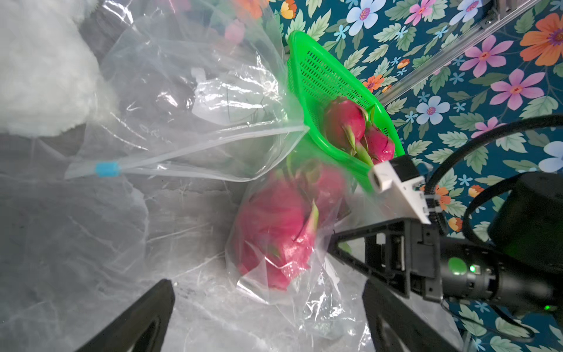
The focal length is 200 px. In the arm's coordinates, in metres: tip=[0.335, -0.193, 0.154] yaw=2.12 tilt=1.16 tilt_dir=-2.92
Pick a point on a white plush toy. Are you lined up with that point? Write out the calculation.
White plush toy: pixel (51, 82)
Going straight down, the gripper lands at: (185, 301)
Error right in the image: about -0.137 m
Error up in the image: about 0.111 m
Image right, in the arm's axes = (cos(yaw), sin(yaw)) = (cos(2.12), sin(2.12)) = (-0.522, 0.853)
Image up, in the arm's axes = (-sin(yaw), cos(yaw)) = (-0.853, -0.522)
Move = error right * image right + error up * image up = -0.137 * (-0.522, 0.853) + 0.111 * (-0.853, -0.522) = (-0.023, -0.175) m
Goal = tip + move = (0.335, -0.193) + (-0.023, -0.175) = (0.312, -0.368) m
Distance to move = sqrt((-0.023)^2 + (-0.175)^2) = 0.177 m
Lined up (within 0.02 m)? 0.177 >= 0.02, so no
